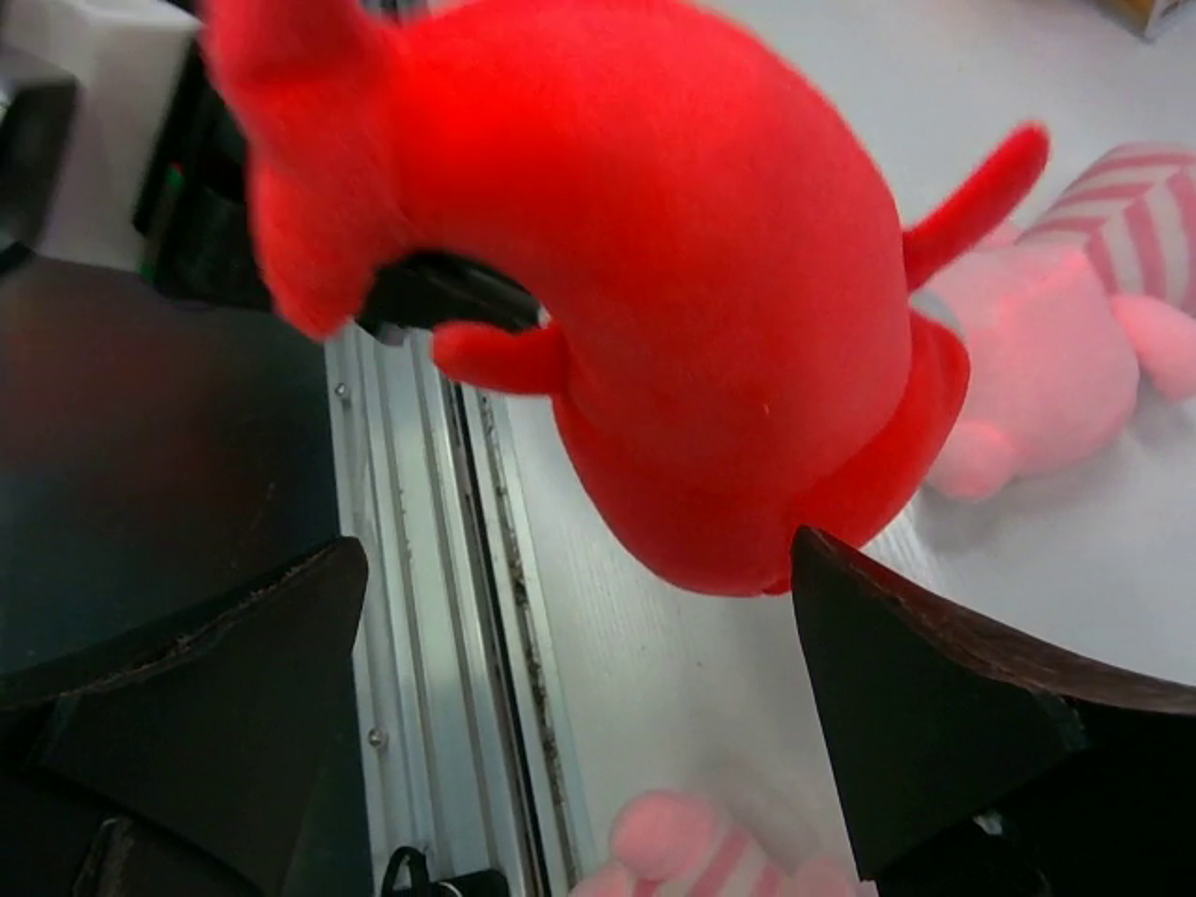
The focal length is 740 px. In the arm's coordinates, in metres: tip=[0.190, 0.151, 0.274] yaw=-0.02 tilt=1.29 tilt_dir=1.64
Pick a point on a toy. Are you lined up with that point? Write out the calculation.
Toy: at (621, 154)
Where the gripper would land if lowered straight down: (749, 678)
Error right in the picture ≈ 0.029 m (measured in the arm's xy plane; from this camera angle, the point appears left of the landing spot)
Error up in the picture ≈ 0.035 m
Picture right, in the arm's axes = (cos(yaw), sin(yaw)) = (cos(-0.02), sin(-0.02)) = (1.000, -0.020)
Picture up, in the arm's axes = (-sin(yaw), cos(yaw)) = (0.020, 1.000)
Move = error right × picture right + error up × picture up = 0.029 × (1.000, -0.020) + 0.035 × (0.020, 1.000) = (0.030, 0.034) m
Goal = tip + move = (0.190, 0.151) + (0.030, 0.034) = (0.220, 0.185) m
Distance to move = √(0.030² + 0.034²) = 0.045 m
Lined up (within 0.02 m)? 0.045 ≥ 0.02, so no
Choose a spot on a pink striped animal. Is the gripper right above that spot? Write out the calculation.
Pink striped animal: at (675, 849)
Where the gripper would land if lowered straight down: (749, 678)
Error right in the picture ≈ -0.027 m
Error up in the picture ≈ -0.073 m
Picture right, in the arm's axes = (cos(yaw), sin(yaw)) = (cos(-0.02), sin(-0.02)) = (1.000, -0.020)
Picture up, in the arm's axes = (-sin(yaw), cos(yaw)) = (0.020, 1.000)
Move = error right × picture right + error up × picture up = -0.027 × (1.000, -0.020) + (-0.073) × (0.020, 1.000) = (-0.028, -0.072) m
Goal = tip + move = (0.190, 0.151) + (-0.028, -0.072) = (0.162, 0.079) m
Distance to move = √((-0.028)² + (-0.072)²) = 0.077 m
Lined up (within 0.02 m)? 0.077 ≥ 0.02, so no
